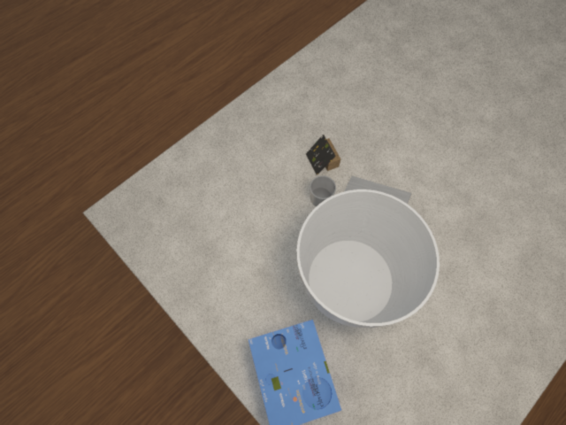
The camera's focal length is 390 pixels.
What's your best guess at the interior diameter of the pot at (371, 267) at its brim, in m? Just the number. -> 0.247
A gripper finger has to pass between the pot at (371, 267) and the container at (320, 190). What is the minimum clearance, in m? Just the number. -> 0.074
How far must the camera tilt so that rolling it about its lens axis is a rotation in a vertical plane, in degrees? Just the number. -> 67
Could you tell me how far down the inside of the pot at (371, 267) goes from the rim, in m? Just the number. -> 0.201
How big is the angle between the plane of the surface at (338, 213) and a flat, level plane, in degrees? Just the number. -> 82
